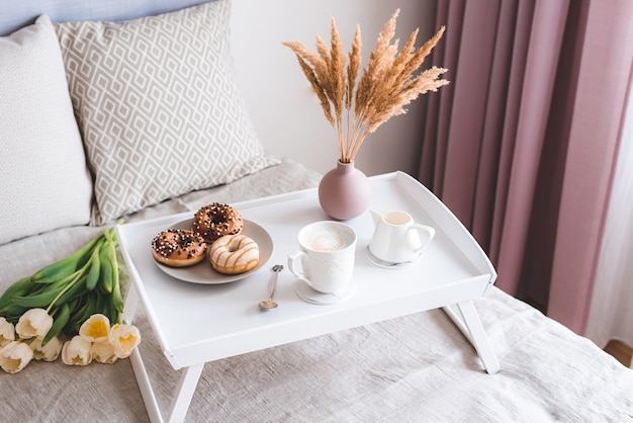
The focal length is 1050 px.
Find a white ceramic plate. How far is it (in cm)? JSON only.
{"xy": [205, 266], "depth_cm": 178.3}
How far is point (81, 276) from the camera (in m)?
1.870
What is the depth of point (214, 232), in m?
1.824
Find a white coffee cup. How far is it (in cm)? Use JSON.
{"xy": [325, 256], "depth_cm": 167.6}
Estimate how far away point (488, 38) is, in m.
2.513
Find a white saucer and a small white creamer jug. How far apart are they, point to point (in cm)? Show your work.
White saucer: pixel (323, 297), depth ~ 170.9 cm
Small white creamer jug: pixel (397, 237), depth ~ 176.4 cm
Difference across the image ~ 15.8 cm
Depth difference = 176.4 - 170.9 = 5.5 cm
Distance = sqrt(difference across the image**2 + depth difference**2) = sqrt(15.8**2 + 5.5**2) = 16.7 cm
